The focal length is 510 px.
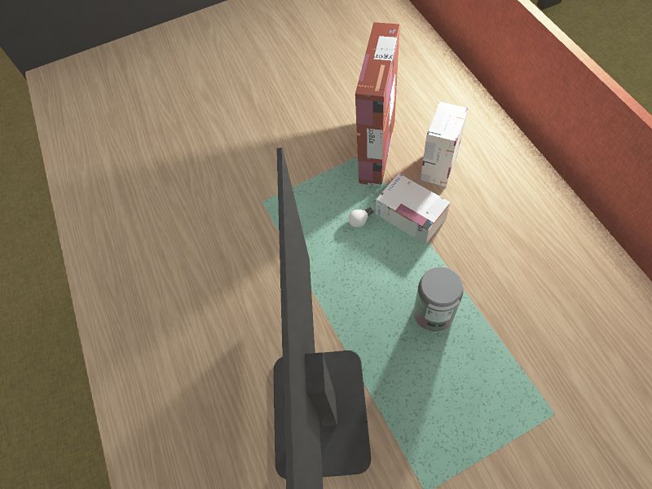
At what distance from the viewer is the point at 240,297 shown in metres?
1.065

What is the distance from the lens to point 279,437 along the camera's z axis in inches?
36.05

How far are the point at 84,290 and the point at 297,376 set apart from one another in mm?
700

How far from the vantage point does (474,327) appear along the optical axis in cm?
99.3

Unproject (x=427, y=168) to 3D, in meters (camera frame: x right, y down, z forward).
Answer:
(0.225, -0.169, 1.123)

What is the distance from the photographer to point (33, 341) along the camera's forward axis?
2.084m

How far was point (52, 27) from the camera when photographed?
54.92 inches

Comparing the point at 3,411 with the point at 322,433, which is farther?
the point at 3,411

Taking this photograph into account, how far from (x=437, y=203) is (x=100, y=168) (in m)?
0.828

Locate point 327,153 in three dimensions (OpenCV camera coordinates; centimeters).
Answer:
(0.3, -22.0, 123.0)

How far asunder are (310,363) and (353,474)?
0.306 meters

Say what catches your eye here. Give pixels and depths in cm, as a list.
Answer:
- bulb (359,217): 109.3 cm
- box (411,208): 106.3 cm

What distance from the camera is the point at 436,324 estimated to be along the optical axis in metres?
0.953

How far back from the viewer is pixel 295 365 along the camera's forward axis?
23.73 inches

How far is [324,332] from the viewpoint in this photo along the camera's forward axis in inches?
39.92

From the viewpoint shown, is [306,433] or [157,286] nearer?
[306,433]

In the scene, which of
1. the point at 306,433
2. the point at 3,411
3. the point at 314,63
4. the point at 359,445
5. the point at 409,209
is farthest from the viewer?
the point at 3,411

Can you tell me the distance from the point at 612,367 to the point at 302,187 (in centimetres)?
73.1
